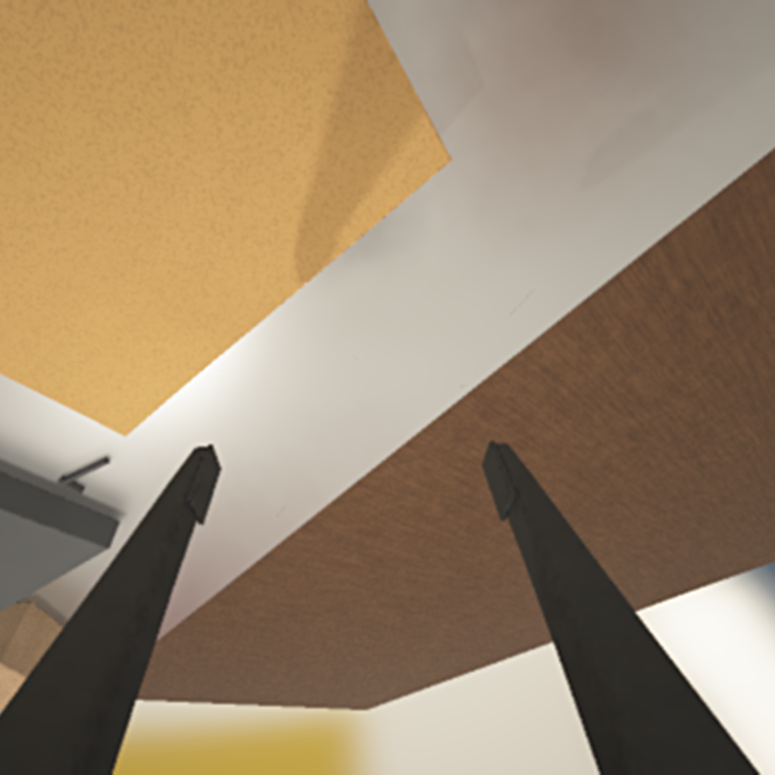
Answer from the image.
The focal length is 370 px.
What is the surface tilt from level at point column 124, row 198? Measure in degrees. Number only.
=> 0
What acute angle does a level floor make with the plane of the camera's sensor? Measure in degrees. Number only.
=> 42
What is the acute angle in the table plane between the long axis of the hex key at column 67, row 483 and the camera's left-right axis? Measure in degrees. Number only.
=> 23
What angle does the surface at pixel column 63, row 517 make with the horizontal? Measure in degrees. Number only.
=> 90
